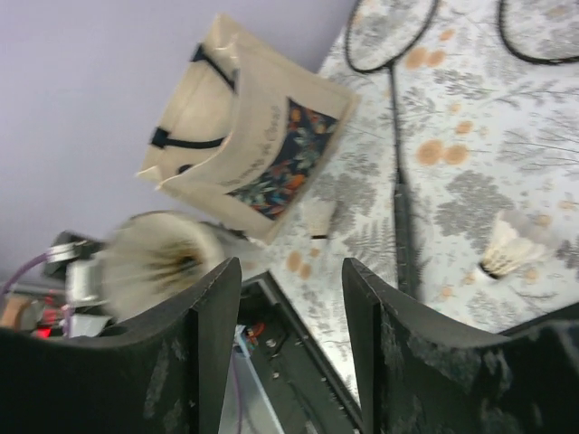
**How far forward must the end effector still travel before its fingertips draw level with the white shuttlecock seen at 318,212? Use a full sentence.**
Projected onto the approach axis, the distance from the fingertips to the white shuttlecock seen at 318,212 comes to 30.8 centimeters.

**What's the lateral misalignment of the white shuttlecock seen at 318,212 relative to the jaws? Use a full sentence.**
The horizontal offset in the image from the tool tip to the white shuttlecock seen at 318,212 is 4.6 centimeters right.

